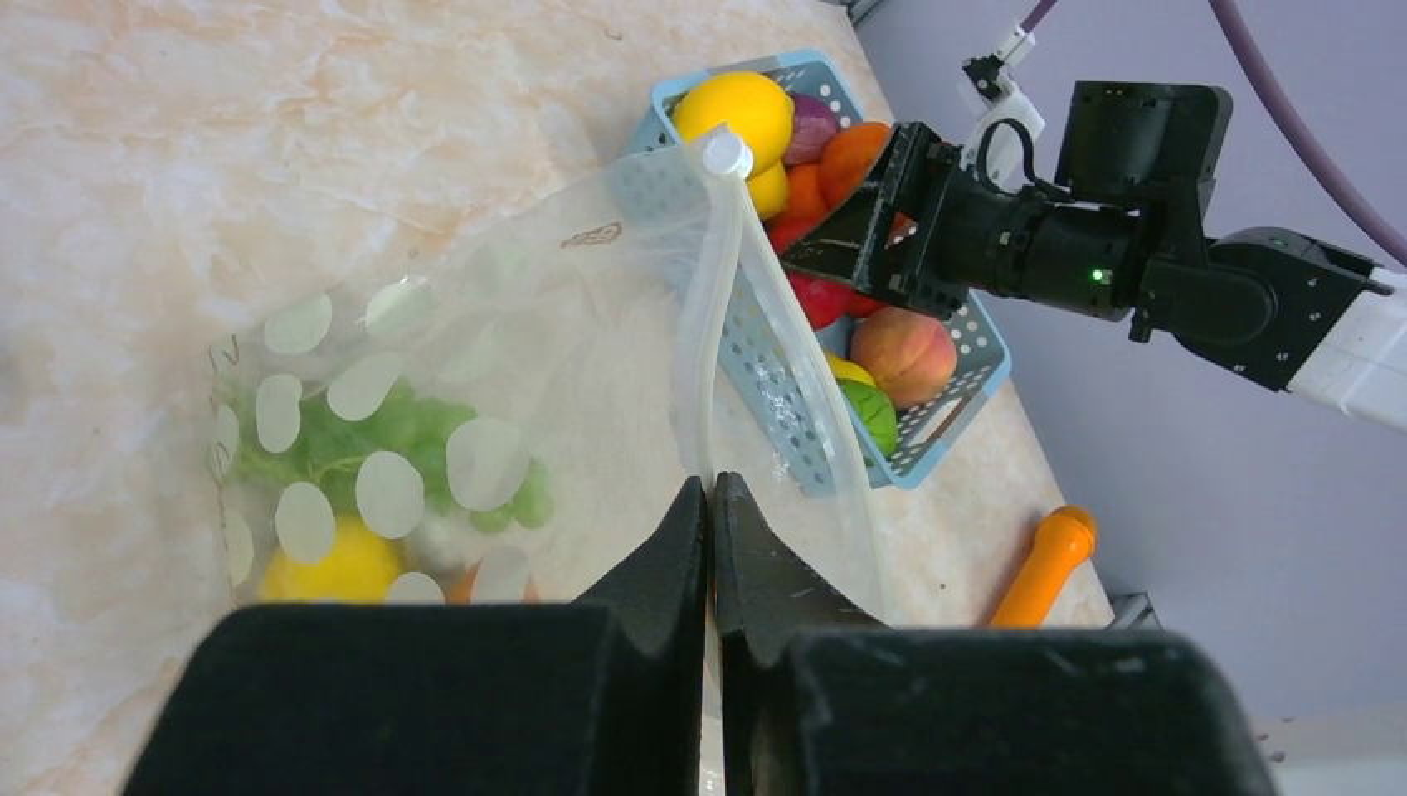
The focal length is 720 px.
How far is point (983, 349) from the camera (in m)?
0.587
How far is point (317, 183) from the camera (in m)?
0.376
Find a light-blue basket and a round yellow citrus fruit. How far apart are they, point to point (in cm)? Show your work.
Light-blue basket: at (954, 415), depth ≈ 50.9 cm
Round yellow citrus fruit: at (740, 100), depth ≈ 43.3 cm
Offset across the image ≈ 24.7 cm
Depth offset = 50.9 - 43.3 = 7.6 cm
Straight-line distance = √(offset across the image² + depth offset²) = √(24.7² + 7.6²) = 25.8 cm
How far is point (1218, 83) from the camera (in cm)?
61.5
